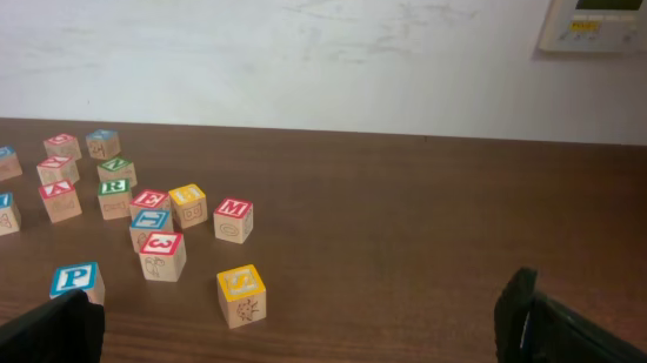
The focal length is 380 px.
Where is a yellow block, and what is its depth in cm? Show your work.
Pixel: (241, 284)
Endpoints: (222, 288), (259, 277)
Apparent size = sqrt((259 - 222)^2 + (288 - 277)^2) = 39 px
Physical size: about 2.9 cm
Distance = focal length * physical size / apparent size = 380 * 2.9 / 39 = 28.3 cm
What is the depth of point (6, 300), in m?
0.311
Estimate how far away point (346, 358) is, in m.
0.271
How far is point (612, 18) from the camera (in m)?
0.516
